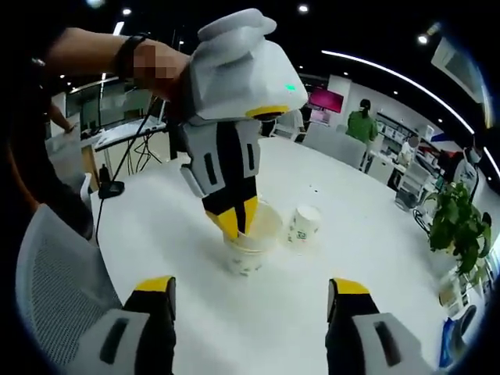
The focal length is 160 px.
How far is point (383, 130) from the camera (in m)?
3.018
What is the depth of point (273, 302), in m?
0.222
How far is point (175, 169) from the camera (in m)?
0.536
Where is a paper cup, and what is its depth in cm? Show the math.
Location: (305, 224)
Edge pixels: (298, 245), (310, 206)
Apparent span = √((310 − 298)² + (245 − 206)²) = 41 px
Real span ≈ 7.9 cm
Depth = focal length × real span ÷ apparent span = 160 × 7.9 ÷ 41 = 30.8 cm
